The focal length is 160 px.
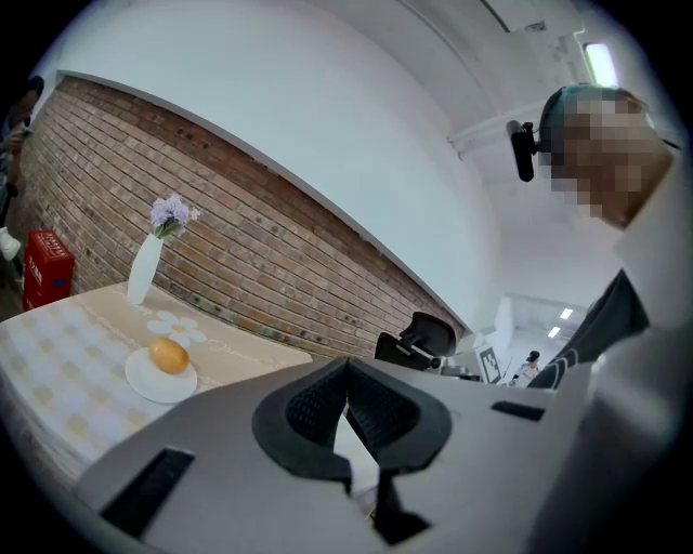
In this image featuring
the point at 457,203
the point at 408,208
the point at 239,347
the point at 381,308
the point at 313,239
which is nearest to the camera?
the point at 239,347

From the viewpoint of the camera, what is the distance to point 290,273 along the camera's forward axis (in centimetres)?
80.8

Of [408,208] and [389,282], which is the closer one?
[408,208]

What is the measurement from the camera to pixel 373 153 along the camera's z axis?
30.80 inches

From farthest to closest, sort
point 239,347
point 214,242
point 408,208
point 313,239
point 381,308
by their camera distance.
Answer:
point 381,308 > point 408,208 > point 313,239 > point 214,242 > point 239,347

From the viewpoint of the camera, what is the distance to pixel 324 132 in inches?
25.30

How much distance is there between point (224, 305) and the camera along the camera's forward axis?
2.197 feet

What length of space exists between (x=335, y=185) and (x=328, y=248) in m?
0.328

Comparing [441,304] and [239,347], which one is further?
[441,304]

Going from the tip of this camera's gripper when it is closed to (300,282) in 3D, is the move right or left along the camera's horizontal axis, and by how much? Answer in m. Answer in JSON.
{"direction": "left", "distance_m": 0.247}

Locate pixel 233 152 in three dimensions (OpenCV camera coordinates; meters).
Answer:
(-0.546, -0.606, 0.583)

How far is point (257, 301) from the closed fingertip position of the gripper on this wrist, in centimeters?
77.7

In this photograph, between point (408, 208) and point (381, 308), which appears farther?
point (381, 308)

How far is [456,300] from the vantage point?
140.9cm

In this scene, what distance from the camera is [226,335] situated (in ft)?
1.622

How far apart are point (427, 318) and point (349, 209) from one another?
0.705 metres

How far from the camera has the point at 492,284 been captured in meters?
1.941

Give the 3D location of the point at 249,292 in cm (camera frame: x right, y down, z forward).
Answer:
(-46.6, 7.7, 72.2)

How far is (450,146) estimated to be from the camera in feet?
3.761

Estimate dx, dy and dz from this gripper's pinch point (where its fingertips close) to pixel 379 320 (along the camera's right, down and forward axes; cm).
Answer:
(23.0, 26.2, 102.2)

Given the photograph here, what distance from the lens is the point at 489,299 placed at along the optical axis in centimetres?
198.8

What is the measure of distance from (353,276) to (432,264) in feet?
2.052

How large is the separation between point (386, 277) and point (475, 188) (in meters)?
1.587

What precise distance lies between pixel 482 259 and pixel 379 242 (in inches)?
64.16

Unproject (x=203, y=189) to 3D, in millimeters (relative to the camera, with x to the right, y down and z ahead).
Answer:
(-657, -400, 555)

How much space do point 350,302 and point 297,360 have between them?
0.480m

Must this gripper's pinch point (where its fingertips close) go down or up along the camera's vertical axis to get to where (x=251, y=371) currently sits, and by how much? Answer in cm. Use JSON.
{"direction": "down", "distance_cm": 22.8}
